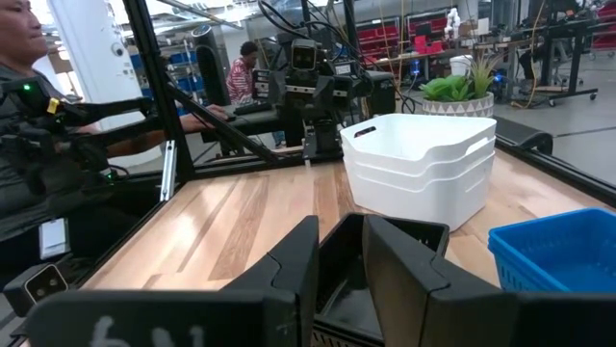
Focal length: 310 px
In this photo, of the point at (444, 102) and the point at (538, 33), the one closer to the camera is the point at (444, 102).
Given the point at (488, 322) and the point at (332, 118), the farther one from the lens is the point at (332, 118).
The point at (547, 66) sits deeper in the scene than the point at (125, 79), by five hundred sixty-eight millimetres.
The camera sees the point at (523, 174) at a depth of five hundred eleven millimetres.
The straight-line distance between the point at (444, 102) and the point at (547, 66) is four thousand two hundred thirty-five millimetres.
